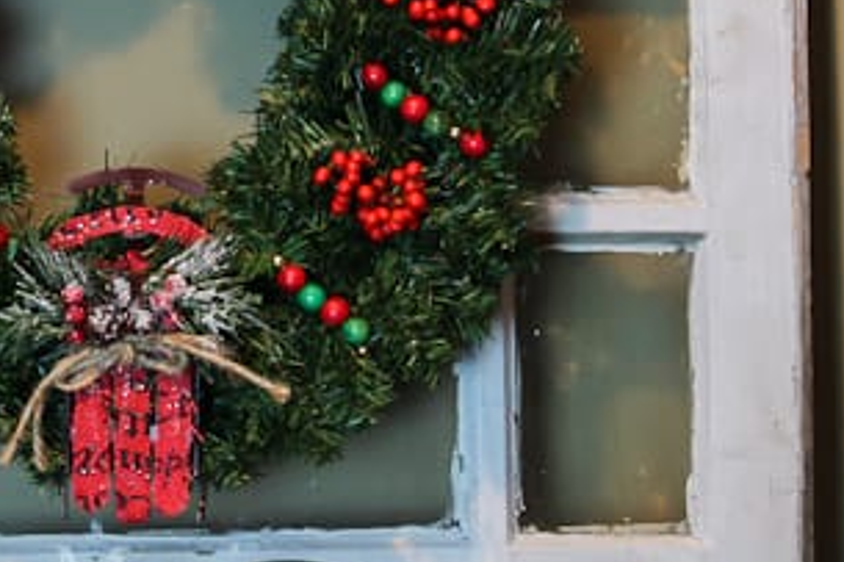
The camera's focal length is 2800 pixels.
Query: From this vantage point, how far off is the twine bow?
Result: About 1.83 meters.
